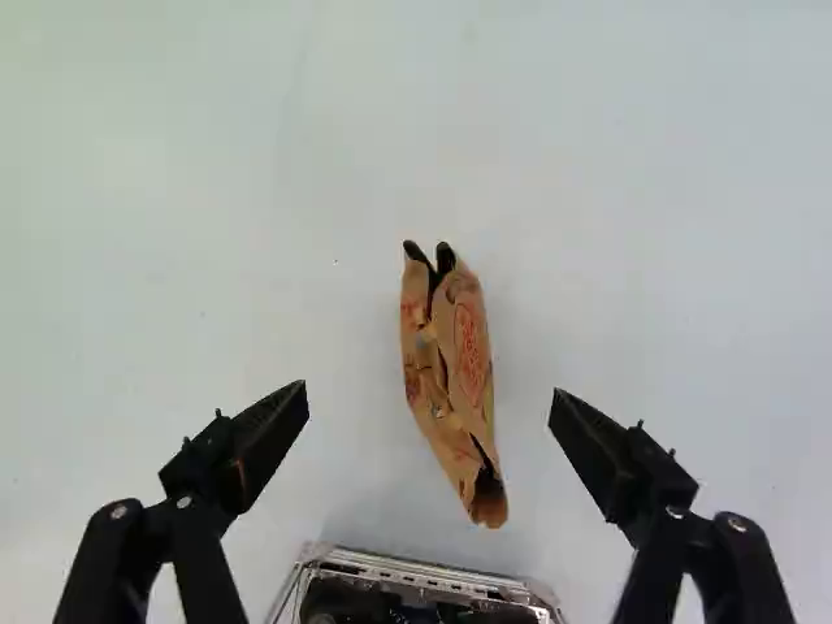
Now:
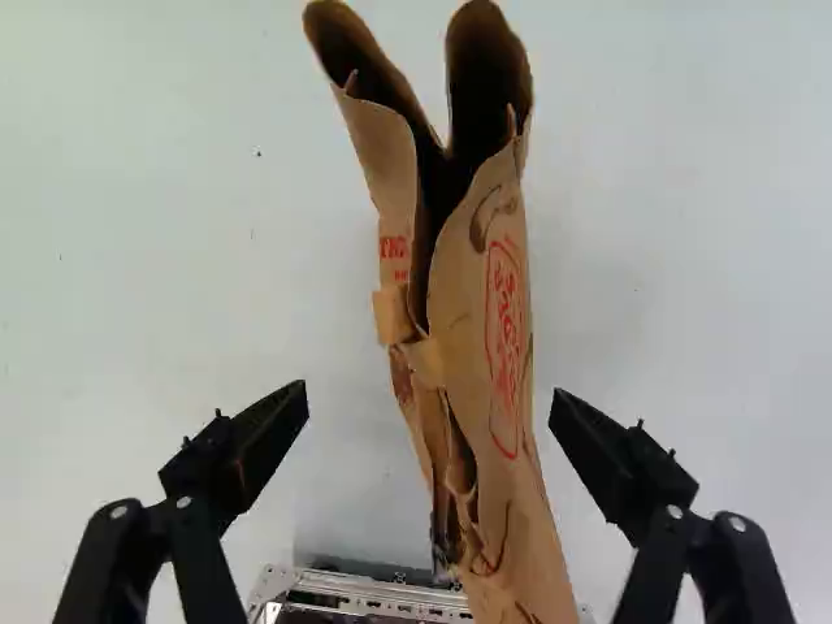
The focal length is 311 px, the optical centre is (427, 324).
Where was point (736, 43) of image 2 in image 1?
[596, 204]
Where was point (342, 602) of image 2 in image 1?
[360, 572]
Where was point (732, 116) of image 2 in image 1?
[599, 241]
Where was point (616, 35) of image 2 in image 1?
[529, 204]
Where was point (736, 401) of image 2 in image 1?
[640, 416]
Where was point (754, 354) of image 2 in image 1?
[645, 382]
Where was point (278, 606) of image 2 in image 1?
[313, 571]
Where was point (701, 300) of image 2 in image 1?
[600, 346]
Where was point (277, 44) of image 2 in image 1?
[350, 207]
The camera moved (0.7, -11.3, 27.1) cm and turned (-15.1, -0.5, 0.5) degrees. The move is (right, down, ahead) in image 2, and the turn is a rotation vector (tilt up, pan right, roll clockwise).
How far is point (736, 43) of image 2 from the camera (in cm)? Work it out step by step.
Match in image 1: (596, 204)
Lens distortion: too large to triangulate
Depth by eye ≈ 39.3 cm
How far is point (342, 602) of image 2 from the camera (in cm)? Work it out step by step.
Match in image 1: (360, 572)
Lens distortion: small
Corrected for the turn = (360, 572) rotated by (15.1, 0.5, -0.5) degrees = (374, 459)
Parallax in y = 459 - 602 = -143 px
Pixels from centre = 459 - 324 = 135 px
Depth = (focal length * move down - pixels from centre * move ahead) / parallax = (311 * (-11.3) - 135 * 27.1) / (-143) = (-3514.3 - 3658.5) / (-143) = -7172.8 / (-143) = 50.2 cm
